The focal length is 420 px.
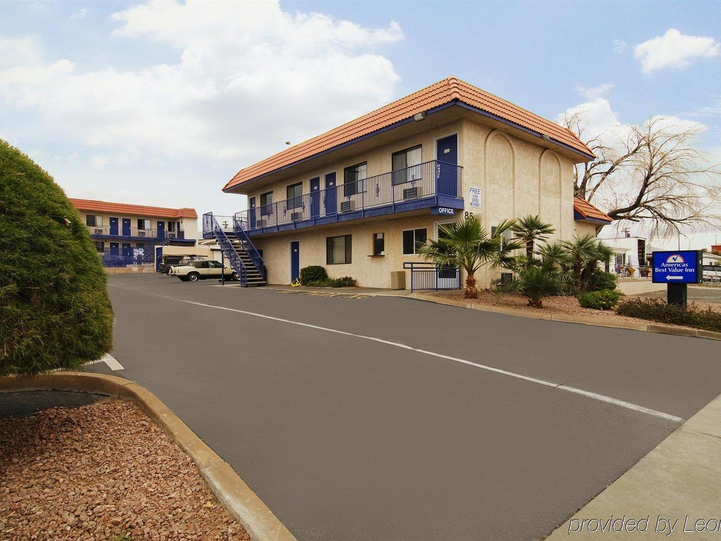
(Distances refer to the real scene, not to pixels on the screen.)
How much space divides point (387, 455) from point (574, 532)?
144 cm

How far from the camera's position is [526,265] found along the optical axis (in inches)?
497

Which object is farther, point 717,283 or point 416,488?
point 717,283

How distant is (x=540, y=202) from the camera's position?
20.0m

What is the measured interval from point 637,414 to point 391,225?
50.7 ft

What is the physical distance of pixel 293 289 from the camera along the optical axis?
71.0 feet

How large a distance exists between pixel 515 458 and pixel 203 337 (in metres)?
6.70

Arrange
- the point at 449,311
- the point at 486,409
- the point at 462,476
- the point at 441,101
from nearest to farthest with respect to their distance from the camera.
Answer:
the point at 462,476
the point at 486,409
the point at 449,311
the point at 441,101

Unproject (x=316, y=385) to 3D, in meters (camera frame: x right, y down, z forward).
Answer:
(-0.54, 1.43, 5.34)

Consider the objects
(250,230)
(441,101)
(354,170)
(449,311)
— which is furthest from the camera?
(250,230)

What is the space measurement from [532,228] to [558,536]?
44.1 ft

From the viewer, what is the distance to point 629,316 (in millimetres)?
10560

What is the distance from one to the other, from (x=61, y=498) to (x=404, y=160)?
17738 millimetres

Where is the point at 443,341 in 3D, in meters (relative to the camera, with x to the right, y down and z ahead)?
(1.56, 1.34, 7.91)

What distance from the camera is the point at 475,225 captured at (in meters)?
13.0

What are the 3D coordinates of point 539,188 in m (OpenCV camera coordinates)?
(8.60, -3.91, 19.97)

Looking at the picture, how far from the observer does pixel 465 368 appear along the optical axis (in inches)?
242

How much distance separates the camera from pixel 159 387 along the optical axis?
5242 mm

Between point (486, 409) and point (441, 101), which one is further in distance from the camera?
point (441, 101)

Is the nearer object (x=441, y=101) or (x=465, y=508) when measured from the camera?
(x=465, y=508)

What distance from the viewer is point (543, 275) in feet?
38.9

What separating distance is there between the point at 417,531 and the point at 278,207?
82.2ft

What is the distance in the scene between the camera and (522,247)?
47.5 ft
